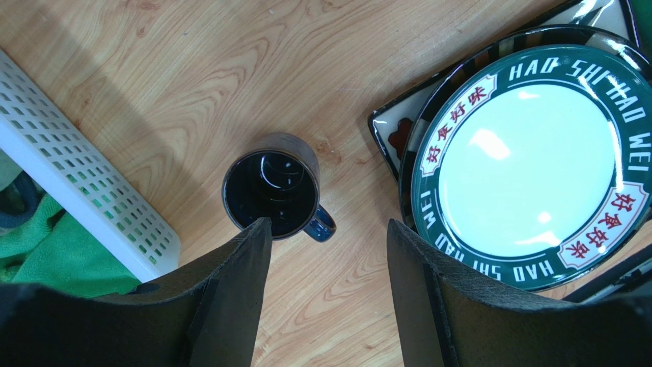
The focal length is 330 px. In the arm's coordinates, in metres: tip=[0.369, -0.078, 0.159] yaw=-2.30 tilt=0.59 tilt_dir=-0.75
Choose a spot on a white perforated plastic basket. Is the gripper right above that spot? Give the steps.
White perforated plastic basket: pixel (34, 126)
Going straight down, the gripper lands at: (328, 161)
Error right in the picture ≈ -0.190 m
Error up in the picture ≈ 0.037 m
Picture right, in the arm's axes = (cos(yaw), sin(yaw)) = (cos(-2.30), sin(-2.30)) = (-0.666, -0.746)
Picture up, in the arm's axes = (-sin(yaw), cos(yaw)) = (0.746, -0.666)
Move = error right × picture right + error up × picture up = -0.190 × (-0.666, -0.746) + 0.037 × (0.746, -0.666) = (0.154, 0.117) m
Goal = tip + move = (0.369, -0.078) + (0.154, 0.117) = (0.523, 0.039) m
Distance to move = √(0.154² + 0.117²) = 0.193 m
Lined up (within 0.02 m)? 0.193 ≥ 0.02, so no
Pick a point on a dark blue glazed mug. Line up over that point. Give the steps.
Dark blue glazed mug: pixel (270, 187)
Going straight down, the gripper lands at: (328, 161)
Error right in the picture ≈ -0.047 m
Error up in the picture ≈ -0.018 m
Picture right, in the arm's axes = (cos(yaw), sin(yaw)) = (cos(-2.30), sin(-2.30)) = (-0.666, -0.746)
Picture up, in the arm's axes = (-sin(yaw), cos(yaw)) = (0.746, -0.666)
Move = error right × picture right + error up × picture up = -0.047 × (-0.666, -0.746) + (-0.018) × (0.746, -0.666) = (0.018, 0.047) m
Goal = tip + move = (0.369, -0.078) + (0.018, 0.047) = (0.387, -0.031) m
Distance to move = √(0.018² + 0.047²) = 0.050 m
Lined up before the move (within 0.02 m)? 0.050 ≥ 0.02, so no
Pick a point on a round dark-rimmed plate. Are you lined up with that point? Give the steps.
Round dark-rimmed plate: pixel (533, 175)
Going straight down, the gripper lands at: (328, 161)
Error right in the picture ≈ 0.172 m
Error up in the picture ≈ -0.007 m
Picture right, in the arm's axes = (cos(yaw), sin(yaw)) = (cos(-2.30), sin(-2.30)) = (-0.666, -0.746)
Picture up, in the arm's axes = (-sin(yaw), cos(yaw)) = (0.746, -0.666)
Move = error right × picture right + error up × picture up = 0.172 × (-0.666, -0.746) + (-0.007) × (0.746, -0.666) = (-0.120, -0.124) m
Goal = tip + move = (0.369, -0.078) + (-0.120, -0.124) = (0.249, -0.202) m
Distance to move = √((-0.120)² + (-0.124)²) = 0.173 m
Lined up (within 0.02 m)? 0.173 ≥ 0.02, so no
